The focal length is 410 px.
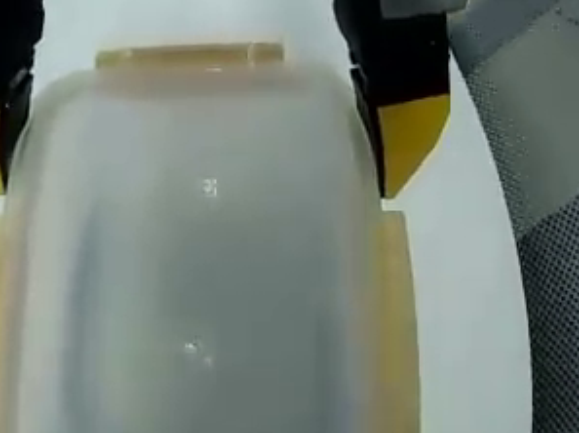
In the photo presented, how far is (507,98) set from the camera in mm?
253

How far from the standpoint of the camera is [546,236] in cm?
22.2

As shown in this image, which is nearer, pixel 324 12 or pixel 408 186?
pixel 408 186

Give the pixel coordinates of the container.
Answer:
(188, 355)

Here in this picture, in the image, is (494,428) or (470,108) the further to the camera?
(470,108)

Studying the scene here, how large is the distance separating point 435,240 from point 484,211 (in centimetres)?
3.9

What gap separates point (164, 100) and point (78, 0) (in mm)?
153

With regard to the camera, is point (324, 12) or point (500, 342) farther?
point (324, 12)

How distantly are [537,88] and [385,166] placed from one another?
0.194 meters

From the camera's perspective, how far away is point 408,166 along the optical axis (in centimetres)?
12.1

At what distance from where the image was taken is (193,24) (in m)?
0.227

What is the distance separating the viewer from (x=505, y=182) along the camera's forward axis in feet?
0.825

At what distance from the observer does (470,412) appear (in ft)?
0.524

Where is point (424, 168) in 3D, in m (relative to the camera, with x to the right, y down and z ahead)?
(0.071, -0.026, 0.207)

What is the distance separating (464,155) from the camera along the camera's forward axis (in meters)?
0.216

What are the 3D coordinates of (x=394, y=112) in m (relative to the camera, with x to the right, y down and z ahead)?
(0.029, -0.028, 0.105)

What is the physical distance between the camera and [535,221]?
0.758 feet

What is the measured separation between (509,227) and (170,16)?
0.230 metres
